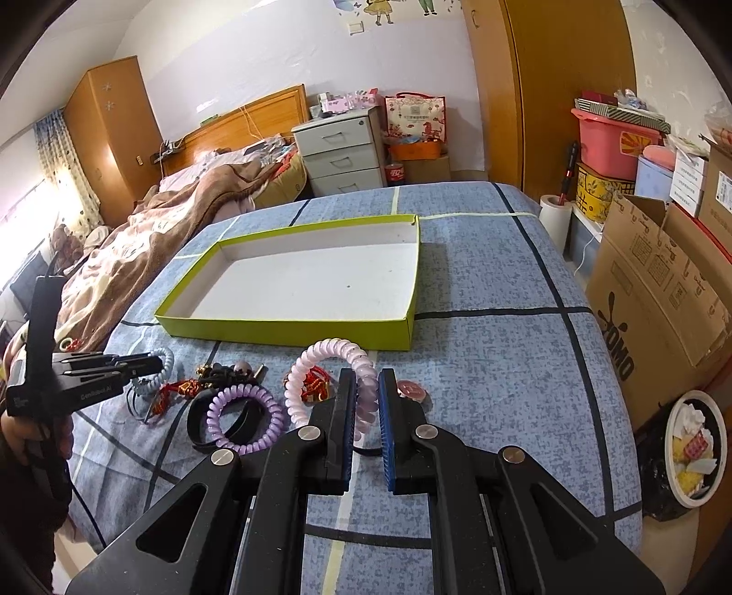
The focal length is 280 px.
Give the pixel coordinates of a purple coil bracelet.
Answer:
(245, 419)

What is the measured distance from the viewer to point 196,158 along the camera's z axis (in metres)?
1.719

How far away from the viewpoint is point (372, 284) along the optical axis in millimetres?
261

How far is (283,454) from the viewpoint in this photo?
0.065 m

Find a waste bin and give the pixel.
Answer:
(691,449)

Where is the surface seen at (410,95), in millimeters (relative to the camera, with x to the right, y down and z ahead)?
(268, -1231, 1287)

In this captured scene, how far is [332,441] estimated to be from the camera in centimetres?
7.4

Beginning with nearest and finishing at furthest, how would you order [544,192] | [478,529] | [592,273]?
[478,529], [592,273], [544,192]

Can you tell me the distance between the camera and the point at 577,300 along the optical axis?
193 millimetres

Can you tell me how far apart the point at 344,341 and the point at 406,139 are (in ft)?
5.295

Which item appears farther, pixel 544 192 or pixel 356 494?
pixel 544 192

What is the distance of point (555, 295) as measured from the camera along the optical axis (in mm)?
202

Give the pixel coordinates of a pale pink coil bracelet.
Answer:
[330,357]

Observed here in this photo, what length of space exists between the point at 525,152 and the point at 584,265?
466 mm

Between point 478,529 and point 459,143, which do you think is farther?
point 459,143

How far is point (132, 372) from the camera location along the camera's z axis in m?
0.190

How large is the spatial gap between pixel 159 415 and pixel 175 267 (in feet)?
1.039

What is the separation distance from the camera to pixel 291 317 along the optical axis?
251mm

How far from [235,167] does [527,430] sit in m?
1.518

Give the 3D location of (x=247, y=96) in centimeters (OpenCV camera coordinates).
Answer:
(-81.4, -147.5, 143.4)
